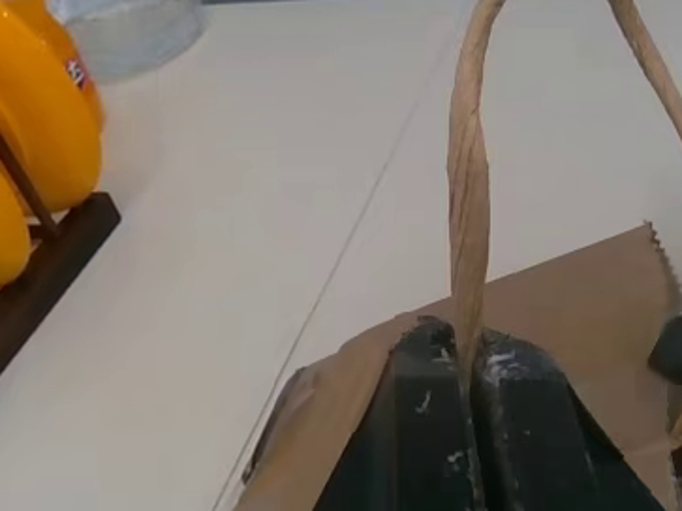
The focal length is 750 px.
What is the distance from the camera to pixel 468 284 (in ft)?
0.284

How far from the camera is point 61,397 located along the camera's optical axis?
0.386m

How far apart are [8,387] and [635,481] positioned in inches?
15.45

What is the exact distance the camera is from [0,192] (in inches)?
14.23

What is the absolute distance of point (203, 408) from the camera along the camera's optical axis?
1.180ft

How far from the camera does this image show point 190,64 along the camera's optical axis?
0.659 m

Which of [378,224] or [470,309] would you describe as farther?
[378,224]

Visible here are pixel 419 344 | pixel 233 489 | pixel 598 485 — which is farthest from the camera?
pixel 233 489

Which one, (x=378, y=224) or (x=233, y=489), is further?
(x=378, y=224)

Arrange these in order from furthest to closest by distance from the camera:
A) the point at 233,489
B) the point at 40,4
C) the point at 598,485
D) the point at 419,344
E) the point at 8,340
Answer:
the point at 40,4, the point at 8,340, the point at 233,489, the point at 419,344, the point at 598,485

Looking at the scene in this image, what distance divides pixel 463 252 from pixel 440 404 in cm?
2.2

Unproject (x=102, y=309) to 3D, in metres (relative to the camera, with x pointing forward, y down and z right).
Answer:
(0.431, 0.031, -0.135)

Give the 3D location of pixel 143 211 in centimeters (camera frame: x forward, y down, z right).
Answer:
(49.5, -2.8, -12.8)

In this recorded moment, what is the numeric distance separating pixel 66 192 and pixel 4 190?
7.5 centimetres

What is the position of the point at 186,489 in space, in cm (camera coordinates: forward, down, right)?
(32.7, 10.3, -6.7)

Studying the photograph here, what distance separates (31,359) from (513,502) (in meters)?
0.395

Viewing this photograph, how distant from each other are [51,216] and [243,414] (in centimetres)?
18.1

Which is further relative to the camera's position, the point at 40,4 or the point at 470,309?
the point at 40,4

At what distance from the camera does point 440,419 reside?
7.0cm

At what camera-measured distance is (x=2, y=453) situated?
365mm

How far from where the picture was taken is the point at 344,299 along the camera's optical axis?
1.284 ft

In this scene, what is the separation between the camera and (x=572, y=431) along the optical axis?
0.221 feet
